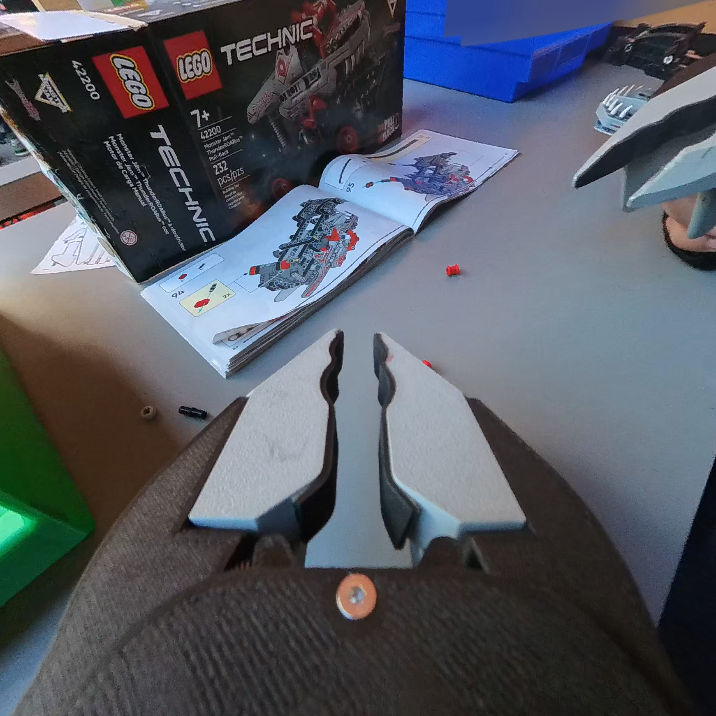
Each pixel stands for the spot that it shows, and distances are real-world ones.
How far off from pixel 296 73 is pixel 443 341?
25.5 centimetres

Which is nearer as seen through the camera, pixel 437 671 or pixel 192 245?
pixel 437 671

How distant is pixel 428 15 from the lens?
1.523 ft

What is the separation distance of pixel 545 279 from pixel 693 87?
116 mm

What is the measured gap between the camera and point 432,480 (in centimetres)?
7.1

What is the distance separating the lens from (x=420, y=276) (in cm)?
26.3

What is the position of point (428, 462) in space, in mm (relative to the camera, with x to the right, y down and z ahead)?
(16, 24, 75)

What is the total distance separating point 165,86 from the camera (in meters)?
0.22

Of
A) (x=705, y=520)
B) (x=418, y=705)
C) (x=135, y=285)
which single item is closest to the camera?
(x=418, y=705)

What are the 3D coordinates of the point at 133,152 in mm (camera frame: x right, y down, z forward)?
(-152, -139, 230)

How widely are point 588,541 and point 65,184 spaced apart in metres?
0.32

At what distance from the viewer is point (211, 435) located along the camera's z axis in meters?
0.08

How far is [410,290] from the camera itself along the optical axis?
0.830 ft

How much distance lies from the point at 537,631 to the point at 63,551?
0.20m

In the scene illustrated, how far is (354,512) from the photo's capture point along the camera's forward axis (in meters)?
0.16

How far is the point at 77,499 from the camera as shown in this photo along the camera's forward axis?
16.6 cm

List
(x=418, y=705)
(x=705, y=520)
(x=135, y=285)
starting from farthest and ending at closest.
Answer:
(x=135, y=285) > (x=705, y=520) > (x=418, y=705)

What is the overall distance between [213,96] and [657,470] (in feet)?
1.18

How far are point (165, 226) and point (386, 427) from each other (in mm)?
272

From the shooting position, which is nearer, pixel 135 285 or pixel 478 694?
pixel 478 694

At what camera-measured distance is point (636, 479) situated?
0.16 metres

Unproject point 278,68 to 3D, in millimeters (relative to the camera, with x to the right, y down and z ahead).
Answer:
(-62, -227, 268)
